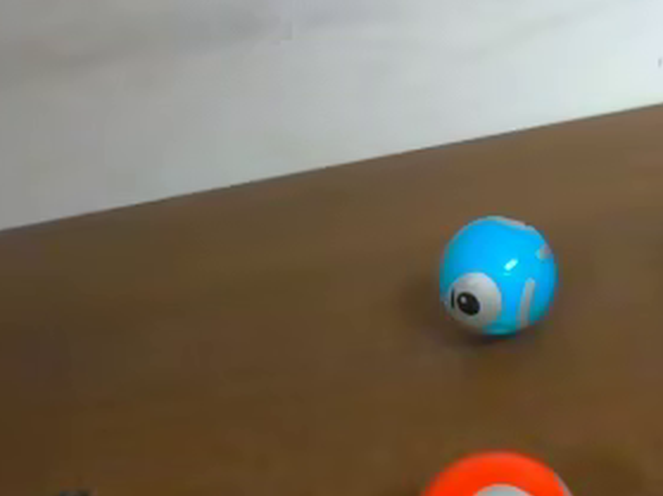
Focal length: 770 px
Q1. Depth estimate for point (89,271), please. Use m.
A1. 0.594 meters

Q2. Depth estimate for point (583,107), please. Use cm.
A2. 59.2 centimeters

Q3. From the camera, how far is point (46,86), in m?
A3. 0.645 meters

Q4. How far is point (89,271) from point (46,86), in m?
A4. 0.157 meters

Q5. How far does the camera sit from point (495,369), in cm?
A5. 36.8 centimeters

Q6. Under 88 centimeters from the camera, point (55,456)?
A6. yes

